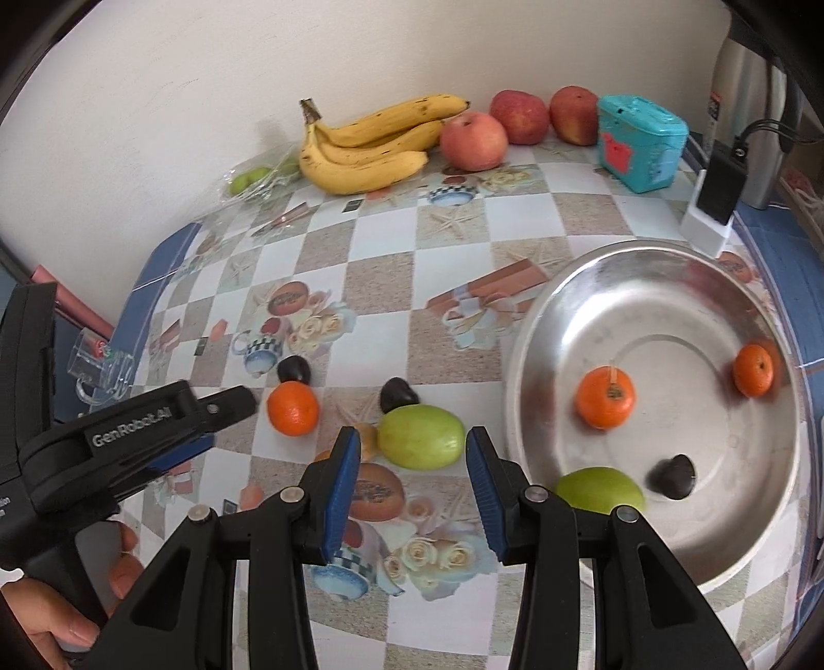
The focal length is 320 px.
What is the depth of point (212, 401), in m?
0.136
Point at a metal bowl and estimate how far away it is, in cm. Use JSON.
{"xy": [656, 310], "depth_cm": 18.0}
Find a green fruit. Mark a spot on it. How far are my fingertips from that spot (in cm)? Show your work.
Where the fingertips would meet: pixel (412, 441), depth ≈ 12.9 cm
Green fruit: pixel (416, 436), depth ≈ 16.7 cm
Ahead = object depth − fingertip depth = 16.7 − 12.9 = 3.8 cm
Right of the fingertips ≈ 0.2 cm
Down from the fingertips ≈ 0.8 cm
Distance = √(ahead² + right² + down²) = √(3.8² + 0.2² + 0.8²) = 3.9 cm
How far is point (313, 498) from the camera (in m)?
0.077
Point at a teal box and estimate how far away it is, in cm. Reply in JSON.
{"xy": [642, 140], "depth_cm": 17.4}
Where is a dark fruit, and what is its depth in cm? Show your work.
Pixel: (396, 394)
Opposite edges: (379, 398), (411, 388)
Span in pixels = √((411 − 379)² + (398 − 388)²) = 34 px
Real span ≈ 2.2 cm
Depth = focal length × real span ÷ span in pixels = 320 × 2.2 ÷ 34 = 20.7 cm
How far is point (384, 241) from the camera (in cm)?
28.4
